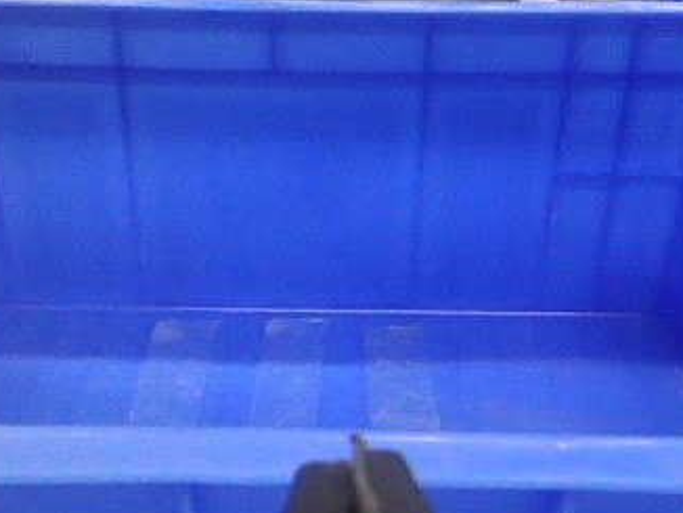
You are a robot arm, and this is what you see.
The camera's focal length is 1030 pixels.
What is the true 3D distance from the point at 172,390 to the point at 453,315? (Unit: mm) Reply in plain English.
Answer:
The point at 172,390 and the point at 453,315 sit about 148 mm from each other.
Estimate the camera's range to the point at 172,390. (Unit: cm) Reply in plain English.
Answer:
From the lens, the point at 172,390 is about 46.7 cm away.
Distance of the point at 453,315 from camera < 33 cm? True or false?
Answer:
false
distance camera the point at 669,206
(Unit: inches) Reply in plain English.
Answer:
In this image, the depth of the point at 669,206 is roughly 19.5 in.
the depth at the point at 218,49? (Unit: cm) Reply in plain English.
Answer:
The range from the camera to the point at 218,49 is 45.9 cm.
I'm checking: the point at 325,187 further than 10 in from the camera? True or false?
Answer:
true
